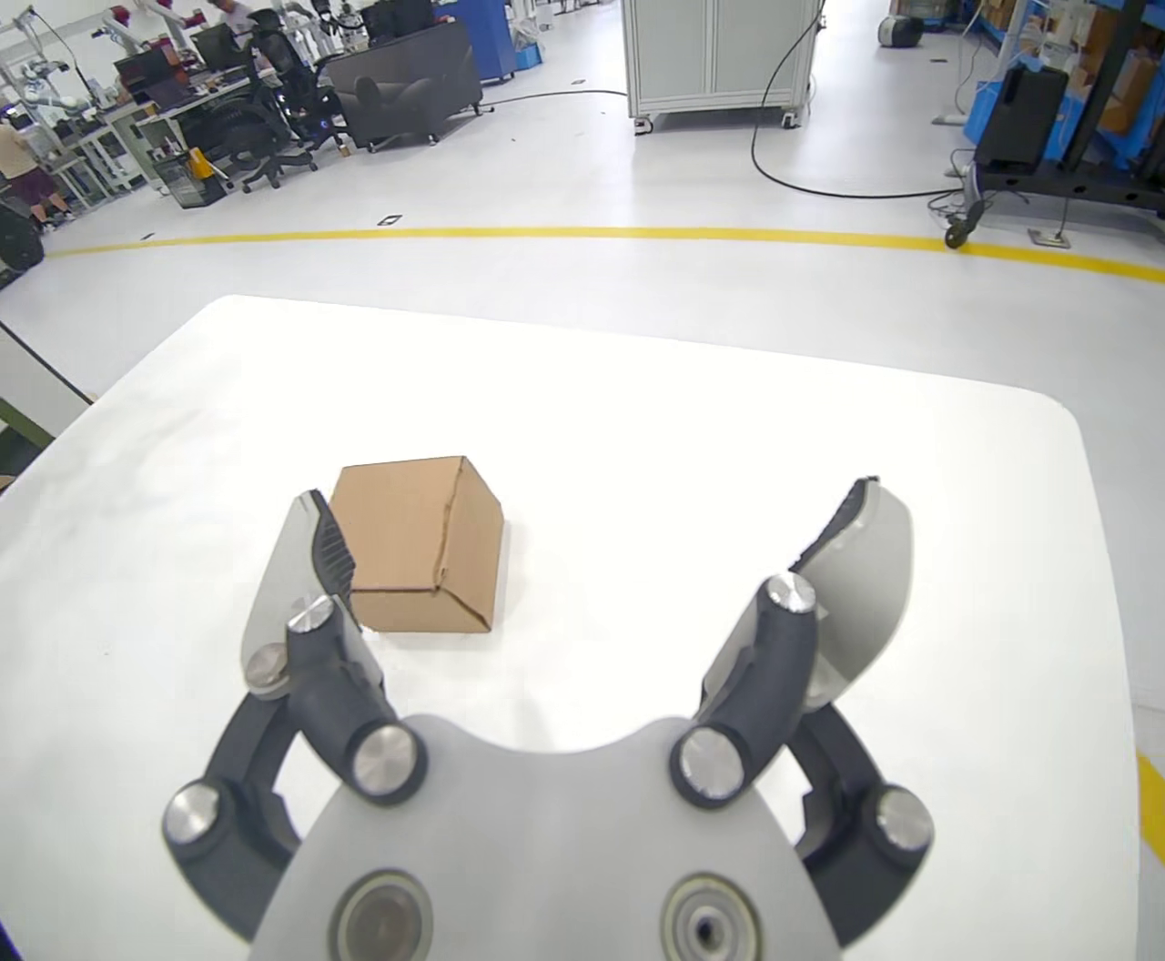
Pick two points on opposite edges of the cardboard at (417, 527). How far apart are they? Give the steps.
Actual size ≈ 10.6 cm
Edge pixels: (417, 460), (417, 631)
Apparent size = 631 - 460 = 171 px
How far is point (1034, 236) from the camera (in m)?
1.40
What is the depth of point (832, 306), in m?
1.33
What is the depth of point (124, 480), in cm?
42.3
